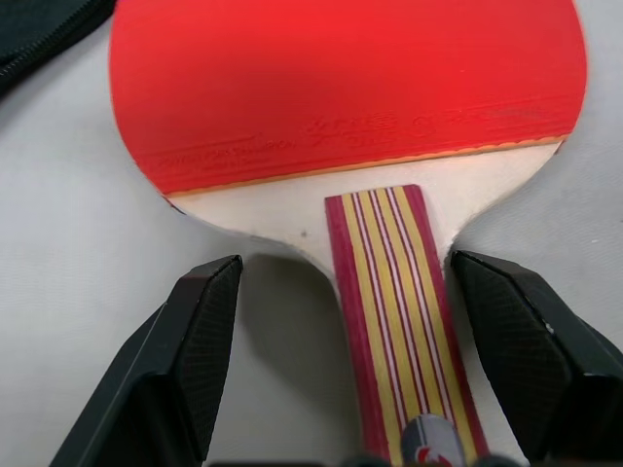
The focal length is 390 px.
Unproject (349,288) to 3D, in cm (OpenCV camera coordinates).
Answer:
(1.0, 1.2, 8.6)

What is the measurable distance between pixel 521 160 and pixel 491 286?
0.137 feet

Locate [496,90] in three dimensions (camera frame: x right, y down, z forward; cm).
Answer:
(5.3, -3.9, 10.5)

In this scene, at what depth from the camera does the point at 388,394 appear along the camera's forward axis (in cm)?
7.8

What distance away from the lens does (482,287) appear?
8.4 cm

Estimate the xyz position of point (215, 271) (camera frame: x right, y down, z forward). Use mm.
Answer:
(-20, 9, 85)

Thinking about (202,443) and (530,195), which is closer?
(202,443)

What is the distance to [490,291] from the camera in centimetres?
8.0

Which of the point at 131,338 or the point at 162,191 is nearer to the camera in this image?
the point at 131,338

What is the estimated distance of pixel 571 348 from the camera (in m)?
0.061

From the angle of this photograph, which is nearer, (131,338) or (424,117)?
(131,338)

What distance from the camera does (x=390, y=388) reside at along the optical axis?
0.078 m

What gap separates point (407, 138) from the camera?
0.340 feet

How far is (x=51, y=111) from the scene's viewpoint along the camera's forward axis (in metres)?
0.131

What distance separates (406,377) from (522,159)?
66 millimetres

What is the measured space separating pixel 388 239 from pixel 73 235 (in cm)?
9.2

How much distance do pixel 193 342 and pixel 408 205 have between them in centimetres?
5.9

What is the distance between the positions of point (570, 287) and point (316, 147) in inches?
3.10

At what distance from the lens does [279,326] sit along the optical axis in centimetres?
10.3

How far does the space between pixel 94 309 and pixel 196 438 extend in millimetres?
59

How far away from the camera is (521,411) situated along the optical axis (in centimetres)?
6.9
